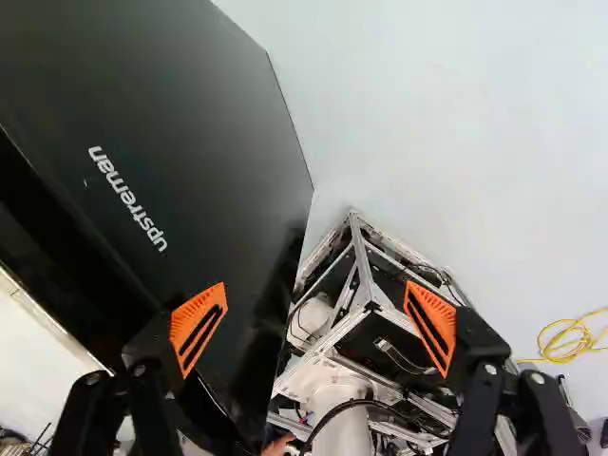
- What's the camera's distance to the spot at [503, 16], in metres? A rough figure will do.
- 0.62m.
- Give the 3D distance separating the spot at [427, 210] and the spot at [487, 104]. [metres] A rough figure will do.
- About 0.38m.
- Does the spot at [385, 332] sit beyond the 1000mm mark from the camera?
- no
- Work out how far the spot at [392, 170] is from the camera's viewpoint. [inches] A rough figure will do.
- Close to 33in.
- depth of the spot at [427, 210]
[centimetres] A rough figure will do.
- 90cm.
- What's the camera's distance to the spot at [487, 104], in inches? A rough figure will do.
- Depth: 29in.
